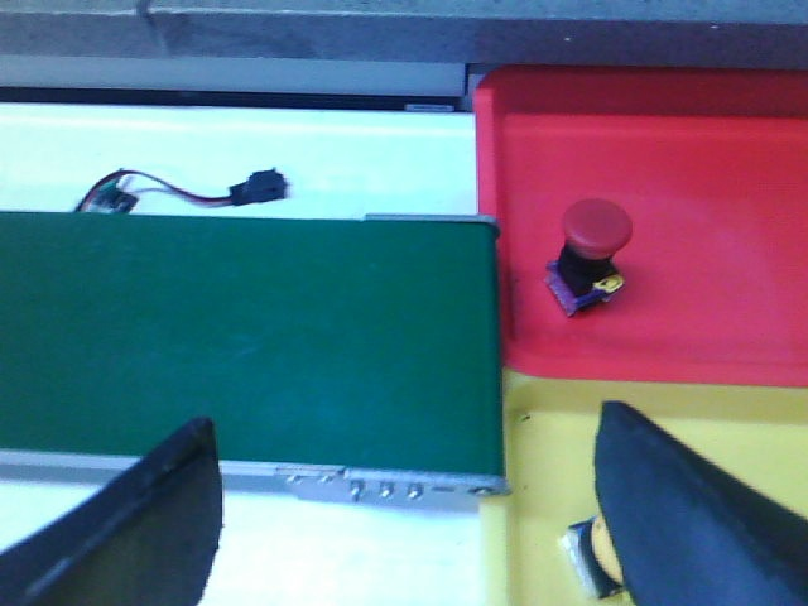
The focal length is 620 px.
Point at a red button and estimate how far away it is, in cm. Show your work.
Pixel: (596, 224)
Endpoints: (563, 229), (631, 229)
Size in the image = 631 - 563 = 68 px
Physical size: about 3.7 cm
Depth = focal length * physical size / size in the image = 620 * 3.7 / 68 = 33.7 cm
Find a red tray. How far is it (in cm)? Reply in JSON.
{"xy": [697, 150], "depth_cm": 47.4}
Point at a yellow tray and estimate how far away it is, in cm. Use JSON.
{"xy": [750, 429], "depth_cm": 36.8}
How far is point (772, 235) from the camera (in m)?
0.434
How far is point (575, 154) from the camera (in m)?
0.477
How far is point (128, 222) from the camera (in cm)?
37.3
